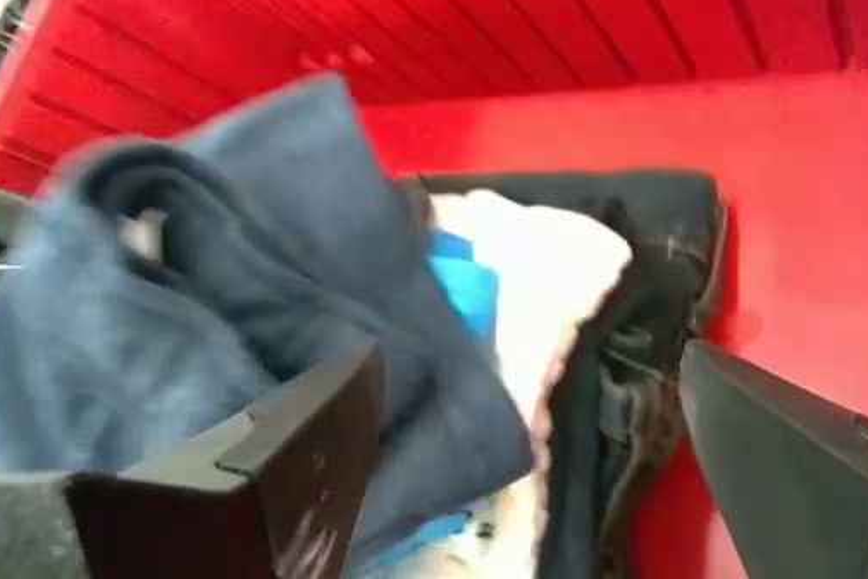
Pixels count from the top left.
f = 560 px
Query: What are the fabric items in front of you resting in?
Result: The fabric items are resting in a red container with ribbed sides.
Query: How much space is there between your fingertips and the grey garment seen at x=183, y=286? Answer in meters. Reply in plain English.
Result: approx 0.11 m
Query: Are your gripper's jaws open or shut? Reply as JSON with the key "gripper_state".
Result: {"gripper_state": "open"}
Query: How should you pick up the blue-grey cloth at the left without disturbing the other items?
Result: Pinch only the blue-grey cloth's layers and lift it slowly, checking that no neighbouring fabric comes along.
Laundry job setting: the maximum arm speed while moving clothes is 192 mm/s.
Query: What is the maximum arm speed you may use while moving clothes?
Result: You may move your arm at up to 192 mm/s while moving clothes.
